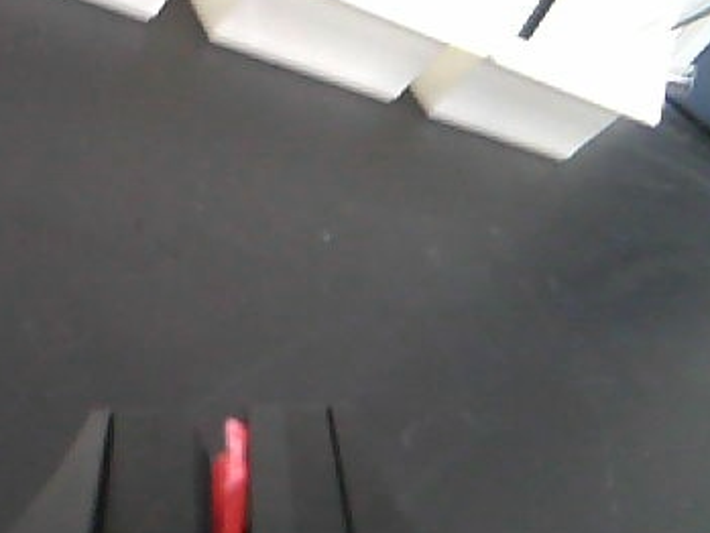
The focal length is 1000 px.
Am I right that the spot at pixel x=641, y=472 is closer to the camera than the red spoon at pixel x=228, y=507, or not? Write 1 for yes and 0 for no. 0
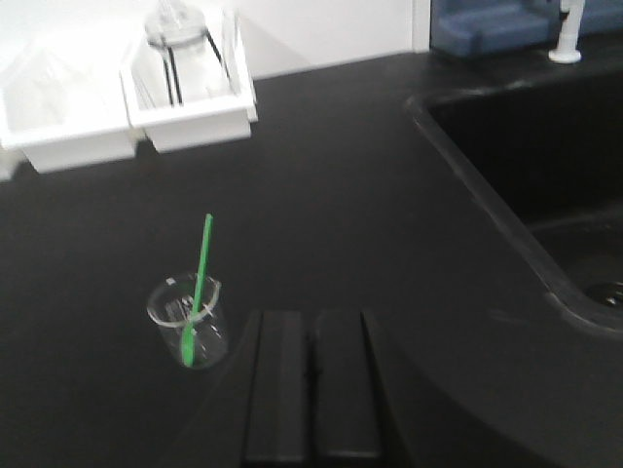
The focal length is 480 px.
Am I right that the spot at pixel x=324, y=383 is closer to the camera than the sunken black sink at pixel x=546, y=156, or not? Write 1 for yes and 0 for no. 1
